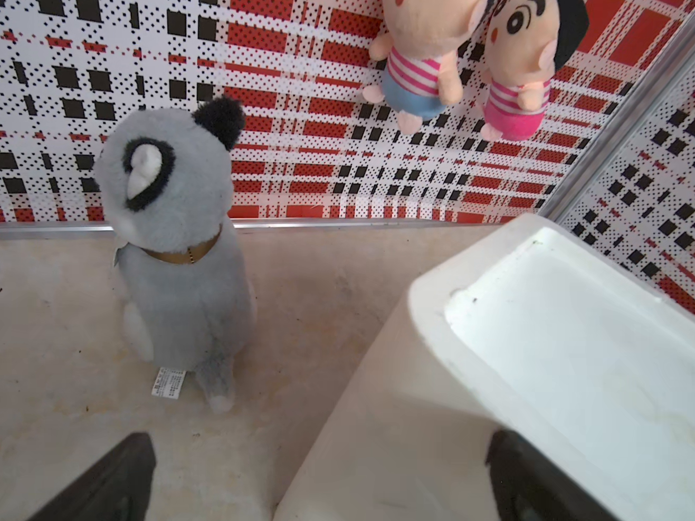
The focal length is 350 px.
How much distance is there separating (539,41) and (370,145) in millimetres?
252

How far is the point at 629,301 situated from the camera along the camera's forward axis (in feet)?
0.76

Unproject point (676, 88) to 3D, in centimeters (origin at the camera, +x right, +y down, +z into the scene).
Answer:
(55.8, -27.8, 64.5)

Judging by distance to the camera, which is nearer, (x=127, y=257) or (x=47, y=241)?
(x=127, y=257)

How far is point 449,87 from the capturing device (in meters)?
0.39

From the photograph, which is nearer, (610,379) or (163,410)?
(610,379)

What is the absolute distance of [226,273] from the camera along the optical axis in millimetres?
333

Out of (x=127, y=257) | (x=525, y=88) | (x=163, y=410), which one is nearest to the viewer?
(x=127, y=257)

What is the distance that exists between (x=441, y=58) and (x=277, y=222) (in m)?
0.32

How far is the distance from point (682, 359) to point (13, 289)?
1.863 ft

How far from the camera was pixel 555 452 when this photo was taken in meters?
0.10

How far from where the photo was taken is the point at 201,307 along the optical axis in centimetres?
31.7

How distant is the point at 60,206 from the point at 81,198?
0.095 ft

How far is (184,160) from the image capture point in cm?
25.8

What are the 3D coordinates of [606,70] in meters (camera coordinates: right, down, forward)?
(0.432, -0.300, 0.624)

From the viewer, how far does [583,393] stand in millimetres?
175

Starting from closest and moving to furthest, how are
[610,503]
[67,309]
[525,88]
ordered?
[610,503]
[67,309]
[525,88]

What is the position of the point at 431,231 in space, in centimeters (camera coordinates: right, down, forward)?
(15.4, -5.1, 67.6)

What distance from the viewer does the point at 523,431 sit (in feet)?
0.34

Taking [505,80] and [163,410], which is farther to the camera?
[505,80]

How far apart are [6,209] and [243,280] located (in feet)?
1.17

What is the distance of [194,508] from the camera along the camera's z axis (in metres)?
0.29

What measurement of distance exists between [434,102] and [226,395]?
1.208 feet
